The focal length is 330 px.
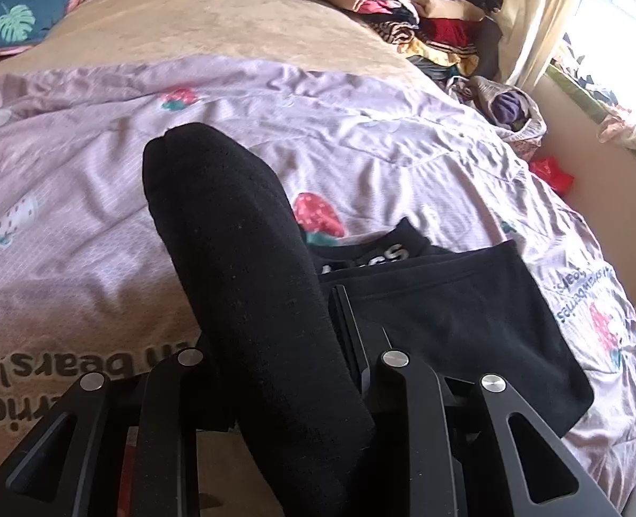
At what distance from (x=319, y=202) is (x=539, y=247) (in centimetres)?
31.7

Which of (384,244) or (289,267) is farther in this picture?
(384,244)

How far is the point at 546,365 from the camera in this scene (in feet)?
0.765

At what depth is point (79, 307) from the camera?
0.577 feet

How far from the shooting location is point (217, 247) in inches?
3.19

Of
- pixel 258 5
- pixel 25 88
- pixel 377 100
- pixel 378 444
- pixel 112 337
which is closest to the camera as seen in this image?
pixel 378 444

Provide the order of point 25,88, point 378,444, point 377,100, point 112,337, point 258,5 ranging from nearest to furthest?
point 378,444 → point 112,337 → point 25,88 → point 377,100 → point 258,5

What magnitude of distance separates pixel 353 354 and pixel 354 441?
0.96 inches

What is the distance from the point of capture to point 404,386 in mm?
73

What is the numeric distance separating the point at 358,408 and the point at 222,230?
0.057 m

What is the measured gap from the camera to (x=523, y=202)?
439 mm

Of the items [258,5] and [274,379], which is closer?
[274,379]

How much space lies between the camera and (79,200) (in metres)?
0.220

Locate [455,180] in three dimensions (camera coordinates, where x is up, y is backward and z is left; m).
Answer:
(0.102, -0.413, -0.191)

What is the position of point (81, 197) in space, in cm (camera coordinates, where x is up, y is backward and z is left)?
(4.7, -22.2, 20.1)

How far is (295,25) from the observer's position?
775 millimetres

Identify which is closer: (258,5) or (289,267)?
(289,267)

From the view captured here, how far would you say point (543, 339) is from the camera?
0.824 ft

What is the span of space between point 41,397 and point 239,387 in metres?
0.169

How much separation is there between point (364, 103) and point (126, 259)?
424 millimetres

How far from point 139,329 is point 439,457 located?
19.5 centimetres

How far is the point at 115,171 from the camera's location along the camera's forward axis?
0.822ft

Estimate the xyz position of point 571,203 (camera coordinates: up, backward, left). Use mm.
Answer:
(230, -1287, -1311)
